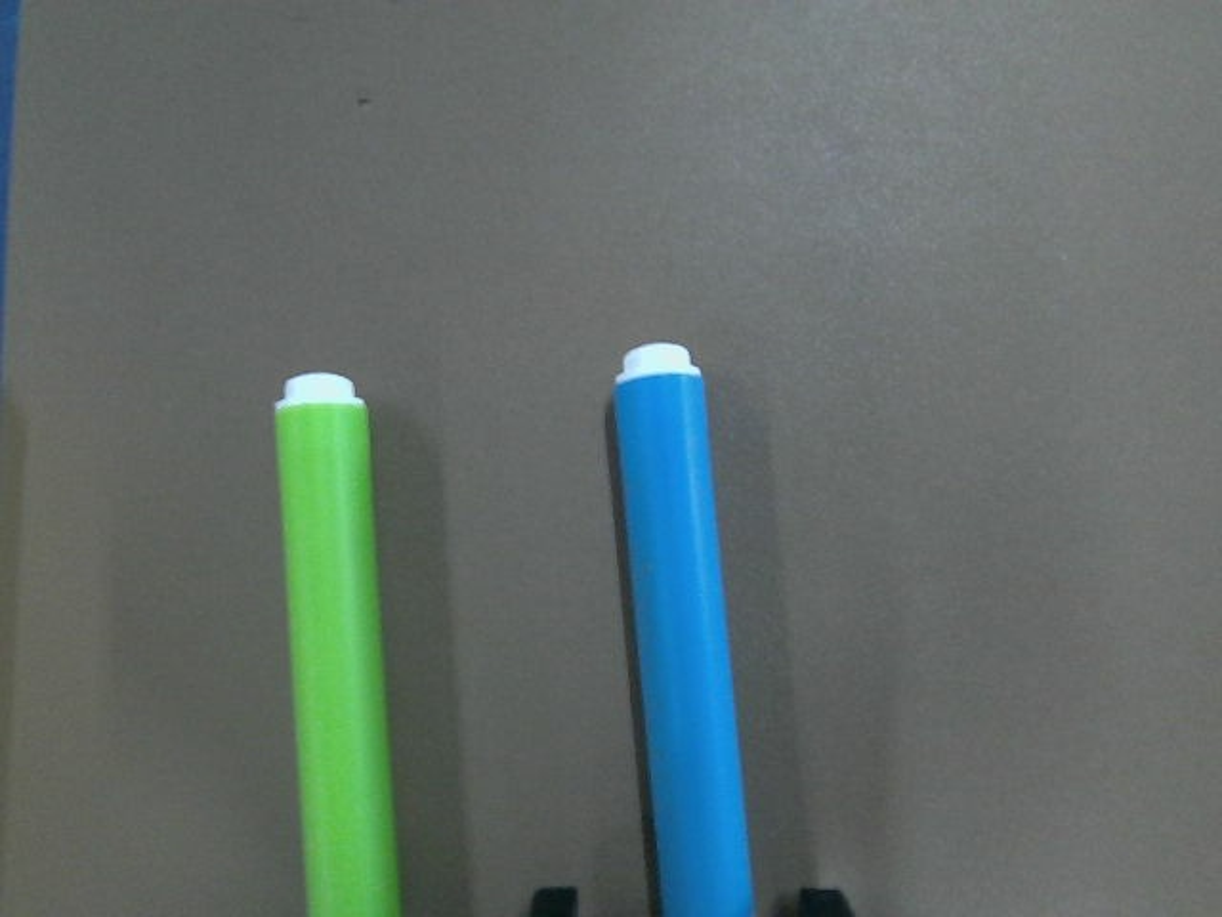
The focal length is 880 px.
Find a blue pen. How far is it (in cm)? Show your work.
Pixel: (659, 386)
Endpoints: (635, 636), (727, 627)
Size in the image = √((727 - 635)² + (636 - 627)²) = 92 px
Real size ≈ 1.6 cm
Depth = focal length · real size / size in the image = 880 · 1.6 / 92 = 15.3 cm
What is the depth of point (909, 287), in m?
0.164
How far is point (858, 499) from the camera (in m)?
0.161
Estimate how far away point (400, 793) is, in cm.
16.0
